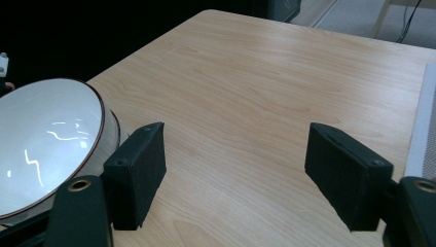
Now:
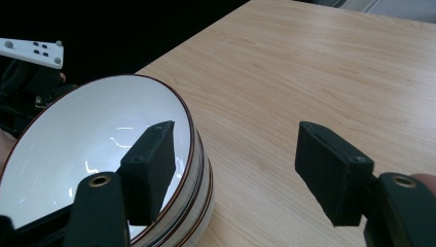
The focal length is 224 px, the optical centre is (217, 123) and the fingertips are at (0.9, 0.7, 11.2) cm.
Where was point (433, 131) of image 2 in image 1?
[326, 116]
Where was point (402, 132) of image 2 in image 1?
[304, 118]
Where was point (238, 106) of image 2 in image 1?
[176, 105]
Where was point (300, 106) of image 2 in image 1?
[228, 102]
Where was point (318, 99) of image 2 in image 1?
[243, 96]
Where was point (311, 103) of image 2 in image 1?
[237, 99]
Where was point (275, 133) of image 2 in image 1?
[205, 125]
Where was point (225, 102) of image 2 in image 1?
[166, 103]
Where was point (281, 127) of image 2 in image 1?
[210, 120]
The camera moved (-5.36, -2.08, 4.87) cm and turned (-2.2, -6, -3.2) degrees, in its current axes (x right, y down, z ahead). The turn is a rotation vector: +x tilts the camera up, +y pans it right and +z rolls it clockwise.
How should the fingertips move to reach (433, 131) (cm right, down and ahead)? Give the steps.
Same point in image 1: (326, 116)
Lens distortion: small
Corrected for the turn = (326, 116) rotated by (2.2, 6, 3.2) degrees = (357, 114)
Shift in x = 357 - 433 = -76 px
Pixels from centre = 357 - 217 = 140 px
Depth = (focal length * move right - pixels from centre * move ahead) / shift = (224 * (-5.36) - 140 * 4.87) / (-76) = (-1200.64 - 681.8) / (-76) = -1882.44 / (-76) = 24.8 cm
Right of the camera ≈ 24.1 cm
Down from the camera ≈ 0.9 cm
From the fingertips = (right, down, depth) - fingertips = (24.1, 0.9, 24.8) - (0.9, 0.7, 11.2) = (23.2, 0.2, 13.6) cm
Would closing now pinch that exact spot? no
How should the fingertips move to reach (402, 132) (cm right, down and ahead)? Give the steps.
Same point in image 1: (304, 118)
Lens distortion: small
Corrected for the turn = (304, 118) rotated by (2.2, 6, 3.2) degrees = (333, 115)
Shift in x = 333 - 402 = -69 px
Pixels from centre = 333 - 217 = 116 px
Depth = (focal length * move right - pixels from centre * move ahead) / shift = (224 * (-5.36) - 116 * 4.87) / (-69) = (-1200.64 - 564.92) / (-69) = -1765.56 / (-69) = 25.6 cm
Right of the camera ≈ 21.4 cm
Down from the camera ≈ 1.0 cm
From the fingertips = (right, down, depth) - fingertips = (21.4, 1.0, 25.6) - (0.9, 0.7, 11.2) = (20.5, 0.3, 14.4) cm
Would closing now pinch that exact spot? no
